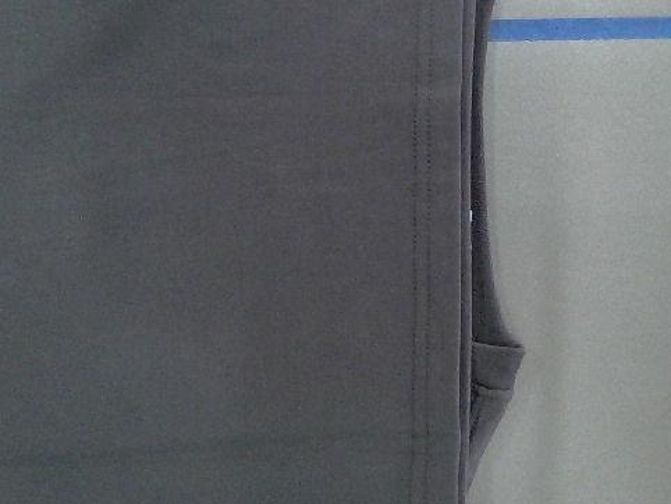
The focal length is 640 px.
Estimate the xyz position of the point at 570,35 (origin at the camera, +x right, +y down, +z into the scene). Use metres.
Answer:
(0.105, -0.097, 0.281)

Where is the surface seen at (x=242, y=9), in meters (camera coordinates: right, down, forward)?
(-0.043, -0.113, 0.300)

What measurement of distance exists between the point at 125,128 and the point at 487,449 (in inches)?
8.58

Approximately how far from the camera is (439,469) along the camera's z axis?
0.27 m

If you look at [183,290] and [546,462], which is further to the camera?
[183,290]

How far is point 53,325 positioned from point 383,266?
0.15 m

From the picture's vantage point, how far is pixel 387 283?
0.28m

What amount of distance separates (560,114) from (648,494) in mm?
167

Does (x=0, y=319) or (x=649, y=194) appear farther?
(x=0, y=319)

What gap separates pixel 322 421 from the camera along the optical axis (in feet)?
0.92

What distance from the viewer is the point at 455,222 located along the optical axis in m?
0.28

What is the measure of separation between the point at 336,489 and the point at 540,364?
0.339 feet

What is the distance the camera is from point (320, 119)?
0.29 meters

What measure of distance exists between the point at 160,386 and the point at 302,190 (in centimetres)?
10.8

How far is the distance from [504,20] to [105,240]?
0.21 metres

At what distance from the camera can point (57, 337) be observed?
302 mm

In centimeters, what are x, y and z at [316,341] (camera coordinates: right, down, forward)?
(-0.8, 3.9, 28.4)

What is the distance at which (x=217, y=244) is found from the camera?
0.965ft

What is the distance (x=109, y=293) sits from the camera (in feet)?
0.98

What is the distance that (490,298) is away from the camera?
0.909 ft
